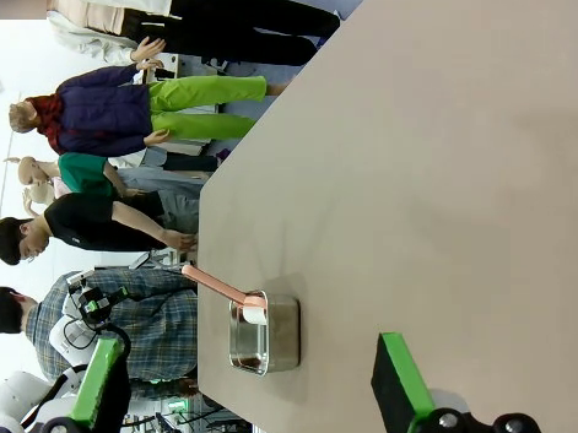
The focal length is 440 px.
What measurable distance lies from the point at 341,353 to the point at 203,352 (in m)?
0.71

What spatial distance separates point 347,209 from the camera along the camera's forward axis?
0.55 meters

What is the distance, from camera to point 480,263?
1.141 ft

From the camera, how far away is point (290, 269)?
68.9 centimetres

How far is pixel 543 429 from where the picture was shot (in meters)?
0.26

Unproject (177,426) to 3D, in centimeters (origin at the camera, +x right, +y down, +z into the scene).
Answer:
(-54.6, 104.6, 200.1)

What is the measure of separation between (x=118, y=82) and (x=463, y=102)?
2.55 metres

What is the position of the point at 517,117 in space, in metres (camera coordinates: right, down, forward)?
(0.184, -0.080, 0.320)

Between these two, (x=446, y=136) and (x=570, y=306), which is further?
(x=446, y=136)

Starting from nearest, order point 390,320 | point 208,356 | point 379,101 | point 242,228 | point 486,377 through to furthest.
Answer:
point 486,377 → point 390,320 → point 379,101 → point 242,228 → point 208,356

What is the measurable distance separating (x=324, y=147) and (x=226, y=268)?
18.98 inches

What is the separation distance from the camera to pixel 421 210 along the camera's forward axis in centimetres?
42.5

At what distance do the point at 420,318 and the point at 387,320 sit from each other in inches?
2.13

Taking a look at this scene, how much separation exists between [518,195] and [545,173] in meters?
0.03

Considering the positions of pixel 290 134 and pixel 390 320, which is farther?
pixel 290 134

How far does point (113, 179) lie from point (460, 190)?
2.46 m

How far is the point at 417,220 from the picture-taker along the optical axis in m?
0.43

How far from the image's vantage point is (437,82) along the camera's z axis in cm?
41.0

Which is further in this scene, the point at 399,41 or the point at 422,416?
the point at 399,41

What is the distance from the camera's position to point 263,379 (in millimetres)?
745

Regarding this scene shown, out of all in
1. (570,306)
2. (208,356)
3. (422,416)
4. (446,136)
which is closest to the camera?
(422,416)

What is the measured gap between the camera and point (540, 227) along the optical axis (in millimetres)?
295

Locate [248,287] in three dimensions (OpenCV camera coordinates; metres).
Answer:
(-0.078, 0.138, 0.855)
